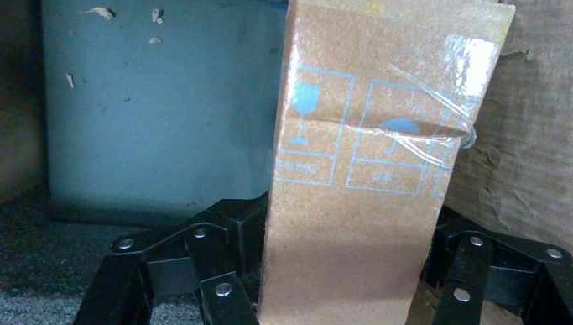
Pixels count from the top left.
Pick the nearer of point column 125, row 189 and the box near column 368, row 136. Answer in JSON.
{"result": "box near column 368, row 136"}

Which is closer: point column 263, row 181, point column 292, row 223? Answer in JSON.
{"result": "point column 292, row 223"}

Check which of point column 243, row 43 and point column 432, row 216 is farther from the camera. Answer in JSON.
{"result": "point column 243, row 43"}

What depth does the camera see point column 186, row 150 at? Answer in m. Round it. Answer in JSON.
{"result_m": 0.28}

